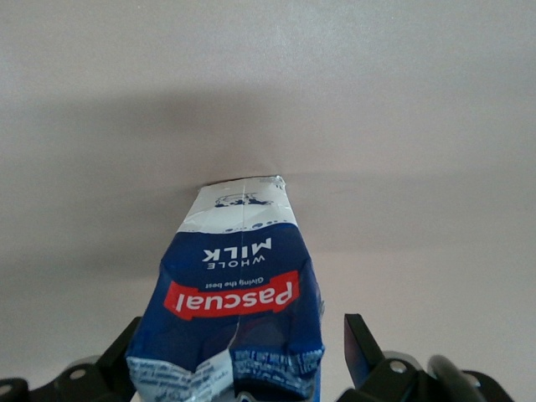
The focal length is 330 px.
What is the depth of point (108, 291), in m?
0.31
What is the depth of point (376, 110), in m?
0.27
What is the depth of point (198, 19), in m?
0.23
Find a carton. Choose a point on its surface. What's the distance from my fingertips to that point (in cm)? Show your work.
Where the fingertips would meet: at (248, 320), depth: about 16.4 cm
Carton: at (239, 313), depth: about 11.8 cm
Ahead = object depth - fingertip depth = 11.8 - 16.4 = -4.6 cm
Right of the fingertips: about 0.0 cm
Down from the fingertips: about -1.9 cm
Total distance = sqrt(ahead^2 + right^2 + down^2) = sqrt((-4.6)^2 + 0.0^2 + (-1.9)^2) = 5.0 cm
